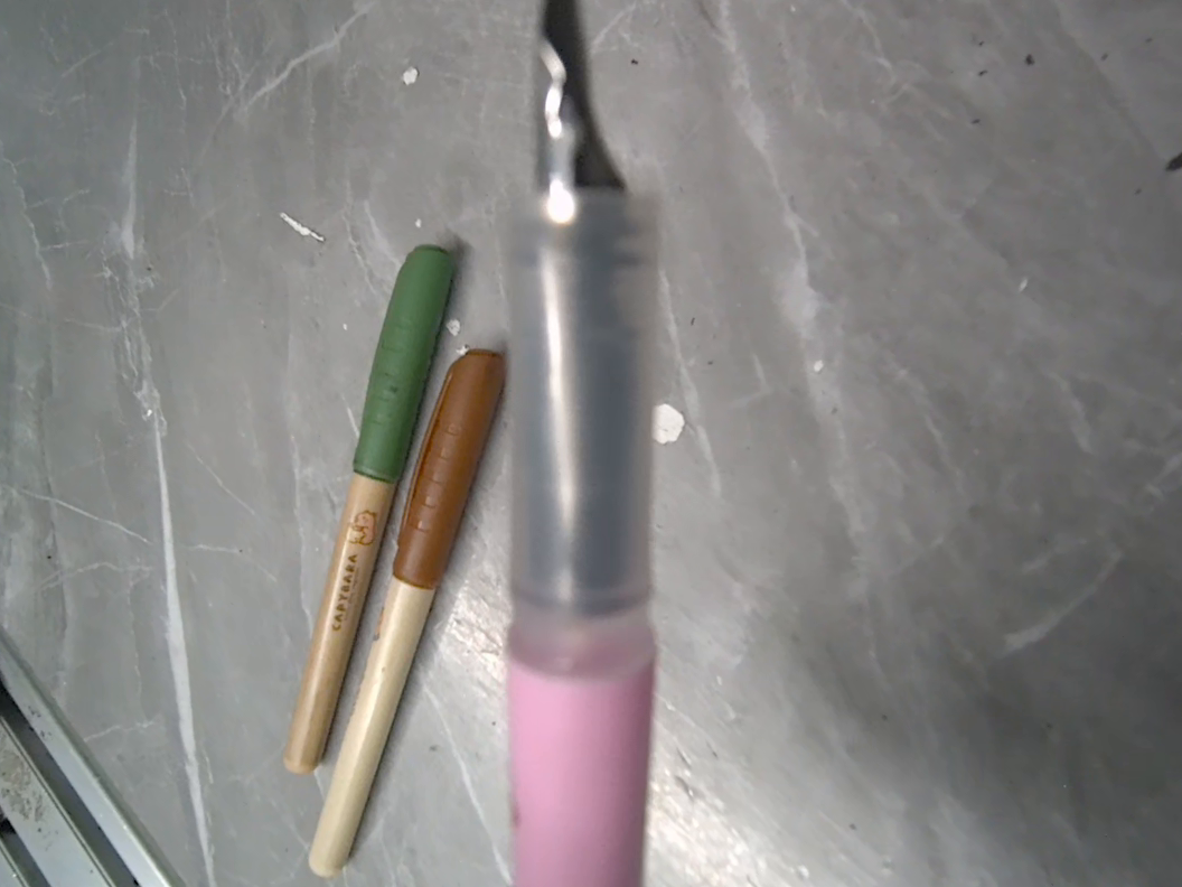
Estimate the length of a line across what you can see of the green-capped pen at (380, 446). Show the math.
Physical span ≈ 13.7 cm
Edge pixels: (298, 772), (431, 247)
Span in the image = √((431 − 298)² + (772 − 247)²) = 542 px
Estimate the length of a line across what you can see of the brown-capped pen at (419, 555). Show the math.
Physical span ≈ 13.8 cm
Edge pixels: (319, 873), (484, 350)
Span in the image = √((484 − 319)² + (873 − 350)²) = 548 px
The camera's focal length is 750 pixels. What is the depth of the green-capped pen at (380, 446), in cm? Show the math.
Depth = focal length × physical span / span in the image = 750 × 13.7 / 542 = 19.0 cm
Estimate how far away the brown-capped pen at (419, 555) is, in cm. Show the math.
Depth = focal length × physical span / span in the image = 750 × 13.8 / 548 = 18.9 cm
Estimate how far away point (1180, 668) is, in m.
0.14
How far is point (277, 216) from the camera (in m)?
0.23
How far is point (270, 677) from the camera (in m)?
0.22
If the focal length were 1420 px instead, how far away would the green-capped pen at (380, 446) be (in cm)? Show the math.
Depth = focal length × physical span / span in the image = 1420 × 13.7 / 542 = 35.9 cm
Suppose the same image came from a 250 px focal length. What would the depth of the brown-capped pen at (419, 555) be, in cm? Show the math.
Depth = focal length × physical span / span in the image = 250 × 13.8 / 548 = 6.3 cm
